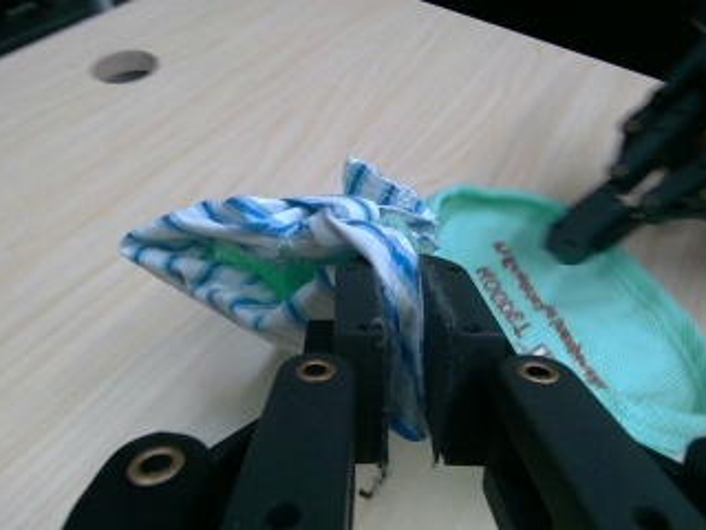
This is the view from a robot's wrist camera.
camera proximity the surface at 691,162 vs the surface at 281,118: The surface at 691,162
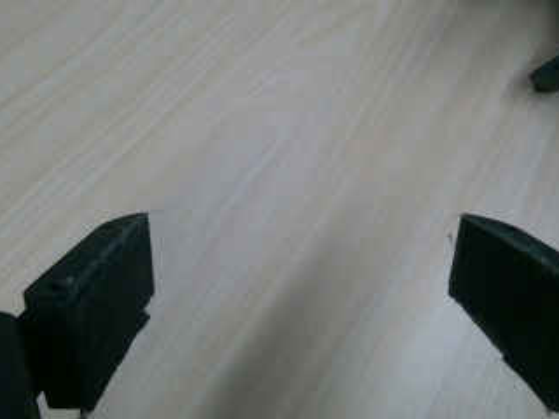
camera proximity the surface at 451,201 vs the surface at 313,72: The surface at 451,201
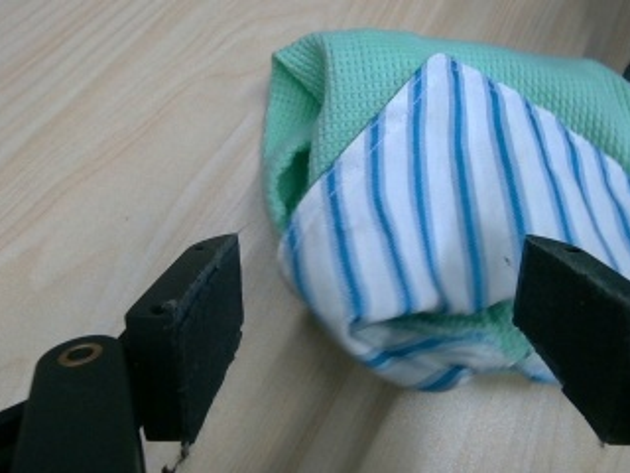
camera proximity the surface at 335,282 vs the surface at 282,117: The surface at 335,282
